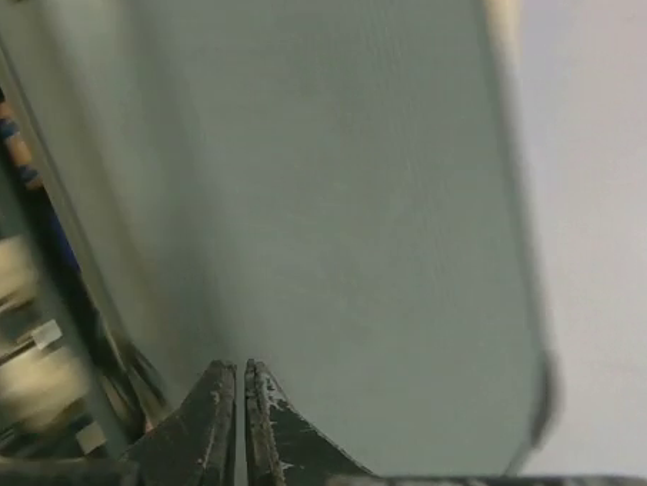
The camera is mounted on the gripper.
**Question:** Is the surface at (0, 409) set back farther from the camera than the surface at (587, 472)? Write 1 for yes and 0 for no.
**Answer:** 0

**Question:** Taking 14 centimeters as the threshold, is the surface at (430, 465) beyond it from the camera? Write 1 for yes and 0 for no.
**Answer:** 1

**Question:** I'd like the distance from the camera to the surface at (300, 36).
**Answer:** 22.9 centimeters.

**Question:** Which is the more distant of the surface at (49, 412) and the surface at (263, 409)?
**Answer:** The surface at (49, 412).

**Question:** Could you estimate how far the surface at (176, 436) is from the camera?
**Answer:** 9.0 centimeters.

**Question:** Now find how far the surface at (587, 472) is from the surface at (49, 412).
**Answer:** 37.1 centimeters.

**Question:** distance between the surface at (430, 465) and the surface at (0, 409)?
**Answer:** 20.8 centimeters.

